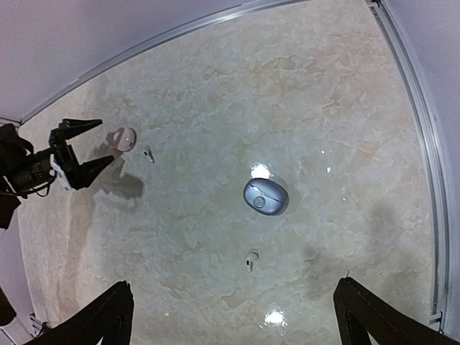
Robot, is the oval case @ (264, 195) under 40 centimetres from your finger tips? (Y/N) Answer: Y
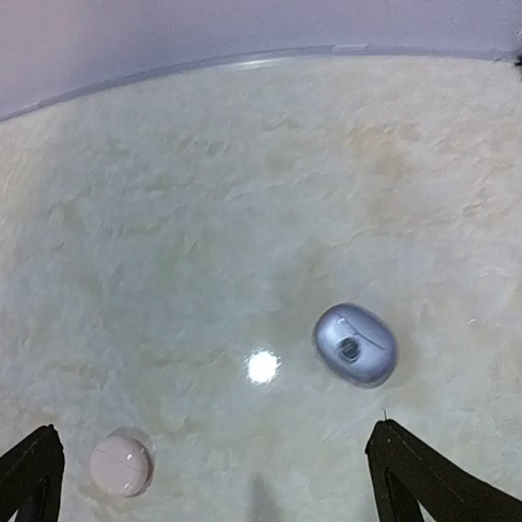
Robot, is the grey-blue oval case @ (355, 345) under 7 centimetres from your finger tips? (Y/N) Answer: N
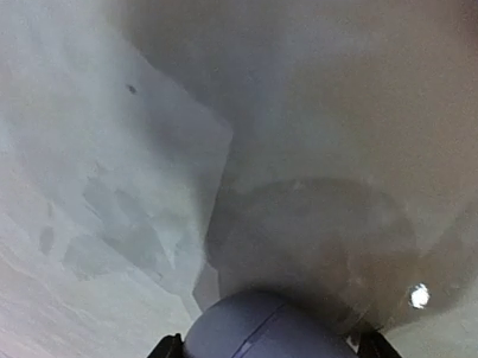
Robot, is the grey charging case @ (273, 357) under 1 centimetre from your finger tips? (Y/N) Answer: N
